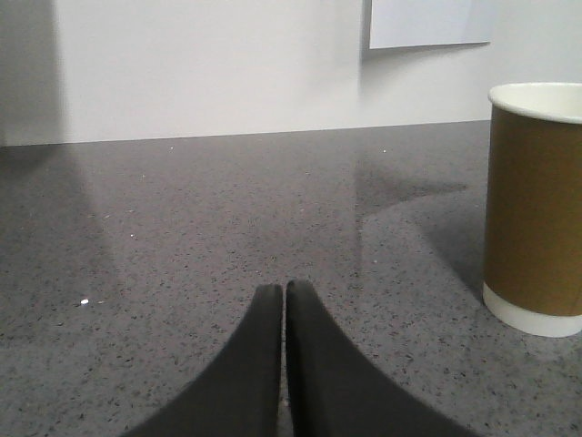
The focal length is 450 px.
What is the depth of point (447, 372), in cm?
22.7
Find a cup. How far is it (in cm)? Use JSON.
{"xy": [536, 209], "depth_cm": 23.4}
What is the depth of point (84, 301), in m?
0.29
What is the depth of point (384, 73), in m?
0.64
